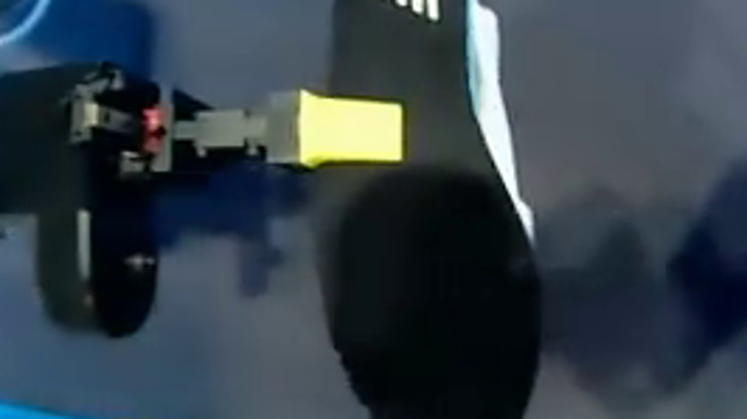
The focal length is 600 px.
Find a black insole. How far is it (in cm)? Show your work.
Pixel: (425, 262)
Opposite edges: (314, 187), (488, 158)
Span in the image = √((488 − 314)² + (187 − 158)²) = 176 px
Actual span ≈ 6.9 cm
Depth = focal length × actual span ÷ span in the image = 600 × 6.9 ÷ 176 = 23.5 cm
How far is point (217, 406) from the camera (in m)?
0.505
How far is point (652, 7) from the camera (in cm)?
45.2
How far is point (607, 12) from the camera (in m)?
0.459
